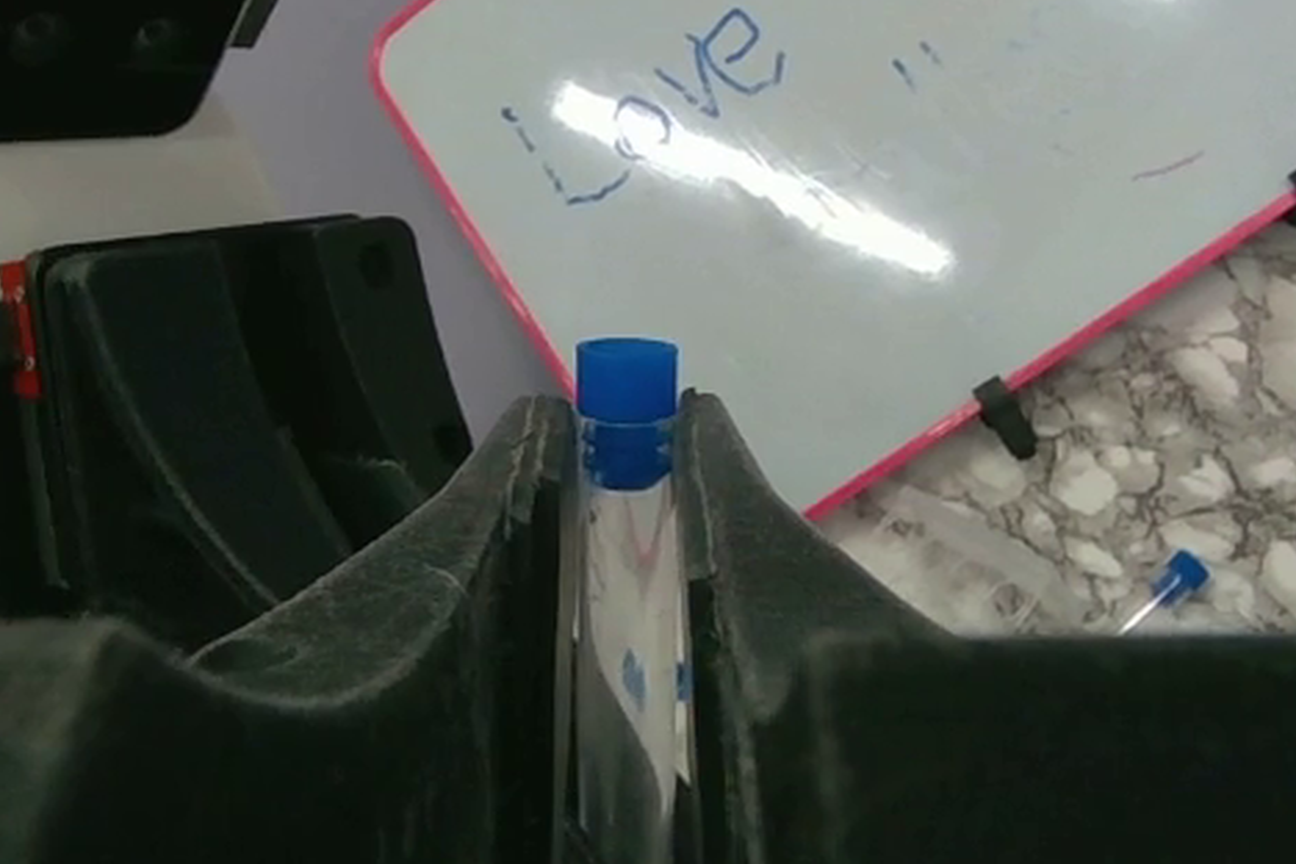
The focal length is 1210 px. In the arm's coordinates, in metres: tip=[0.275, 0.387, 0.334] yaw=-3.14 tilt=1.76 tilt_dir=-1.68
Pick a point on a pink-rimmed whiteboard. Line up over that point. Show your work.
Pink-rimmed whiteboard: at (984, 12)
Going straight down, the gripper lands at: (626, 420)
Gap right in the picture ~ 0.056 m
Gap up in the picture ~ 0.360 m
Picture right, in the arm's axes = (cos(yaw), sin(yaw)) = (cos(-3.14), sin(-3.14)) = (-1.000, -0.002)
Picture up, in the arm's axes = (-sin(yaw), cos(yaw)) = (0.002, -1.000)
Move = gap right * picture right + gap up * picture up = 0.056 * (-1.000, -0.002) + 0.360 * (0.002, -1.000) = (-0.055, -0.360) m
Goal = tip + move = (0.275, 0.387) + (-0.055, -0.360) = (0.220, 0.027) m
Length of the move = sqrt((-0.055)**2 + (-0.360)**2) = 0.364 m
Lined up before the move (within 0.02 m)? 0.364 >= 0.02, so no
